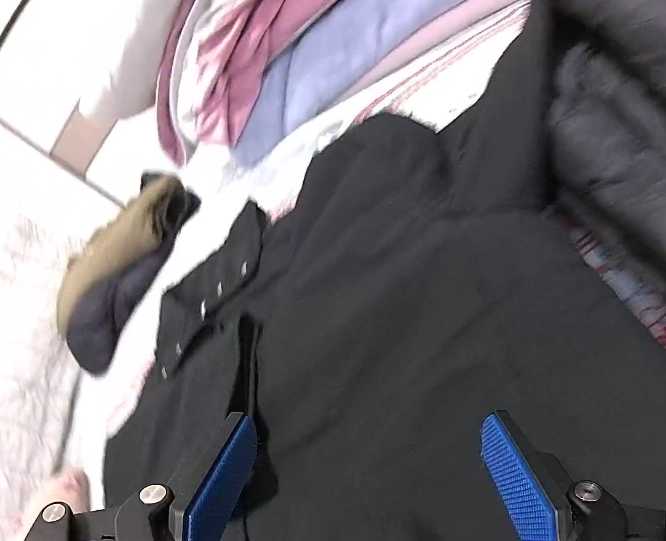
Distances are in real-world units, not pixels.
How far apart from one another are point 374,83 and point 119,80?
0.418 metres

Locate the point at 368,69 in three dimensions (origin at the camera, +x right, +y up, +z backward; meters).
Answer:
(0.043, 0.288, -0.483)

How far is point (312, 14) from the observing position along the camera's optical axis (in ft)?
1.463

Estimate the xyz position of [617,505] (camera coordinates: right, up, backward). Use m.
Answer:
(0.060, -0.049, -0.052)

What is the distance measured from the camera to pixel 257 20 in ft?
1.486

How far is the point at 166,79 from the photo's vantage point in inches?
20.59

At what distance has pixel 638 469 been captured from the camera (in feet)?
0.301

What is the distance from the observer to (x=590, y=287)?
0.145 meters

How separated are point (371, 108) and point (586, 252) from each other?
326mm

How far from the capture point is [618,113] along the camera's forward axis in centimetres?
10.7

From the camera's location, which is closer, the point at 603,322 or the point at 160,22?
the point at 603,322

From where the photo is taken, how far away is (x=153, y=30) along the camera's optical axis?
0.453 metres

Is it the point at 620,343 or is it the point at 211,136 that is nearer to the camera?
the point at 620,343

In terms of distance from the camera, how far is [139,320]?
2.348 feet

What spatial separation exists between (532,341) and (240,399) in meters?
0.193

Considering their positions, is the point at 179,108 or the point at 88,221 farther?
the point at 88,221

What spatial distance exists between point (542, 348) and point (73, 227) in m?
1.916

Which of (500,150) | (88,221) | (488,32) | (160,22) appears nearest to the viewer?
(500,150)

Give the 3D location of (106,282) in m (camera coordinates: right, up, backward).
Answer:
(-0.570, -0.014, -0.828)

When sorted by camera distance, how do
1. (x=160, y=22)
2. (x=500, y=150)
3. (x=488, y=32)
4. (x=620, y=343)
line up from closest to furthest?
(x=620, y=343), (x=500, y=150), (x=488, y=32), (x=160, y=22)

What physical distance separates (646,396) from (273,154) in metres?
0.546

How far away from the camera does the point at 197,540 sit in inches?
2.31
